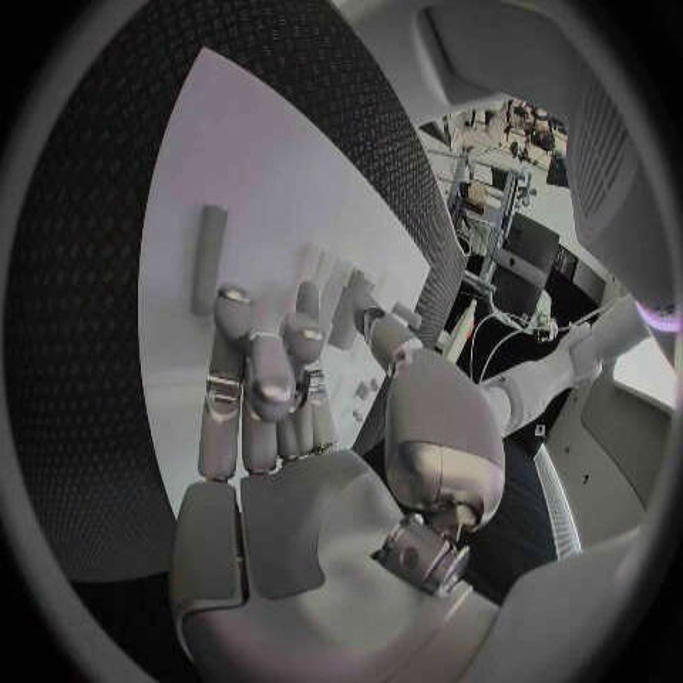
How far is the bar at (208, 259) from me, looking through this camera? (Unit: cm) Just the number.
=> 8.7
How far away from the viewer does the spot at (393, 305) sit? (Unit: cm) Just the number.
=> 27.2
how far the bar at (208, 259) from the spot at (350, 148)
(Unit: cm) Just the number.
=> 13.3
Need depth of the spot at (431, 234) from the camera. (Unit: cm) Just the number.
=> 29.2
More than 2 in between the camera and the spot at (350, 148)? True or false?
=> True
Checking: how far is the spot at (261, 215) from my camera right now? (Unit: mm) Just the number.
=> 110
